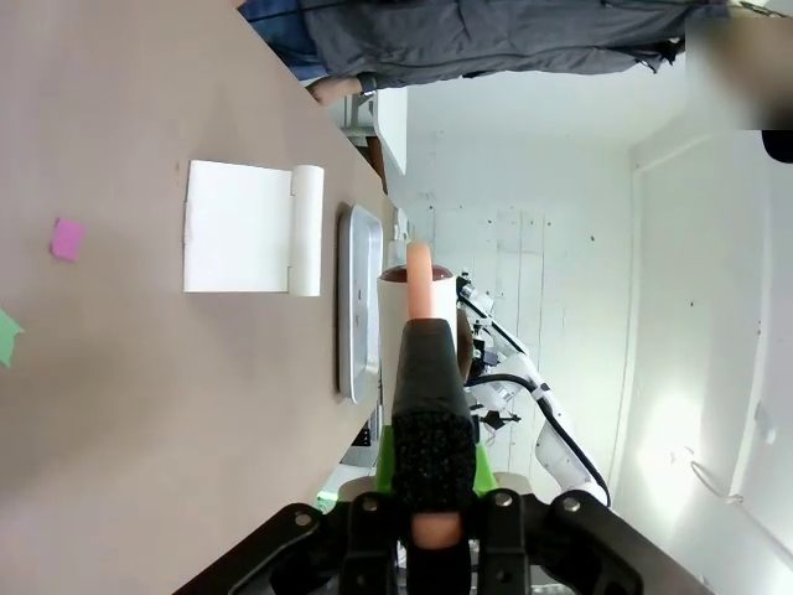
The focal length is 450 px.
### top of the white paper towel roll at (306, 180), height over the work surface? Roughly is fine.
0.09 metres

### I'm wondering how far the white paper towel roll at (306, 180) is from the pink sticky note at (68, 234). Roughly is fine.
0.20 metres

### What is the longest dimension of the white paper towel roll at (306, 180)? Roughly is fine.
0.11 metres

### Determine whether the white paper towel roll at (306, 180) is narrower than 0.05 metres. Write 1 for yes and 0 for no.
1

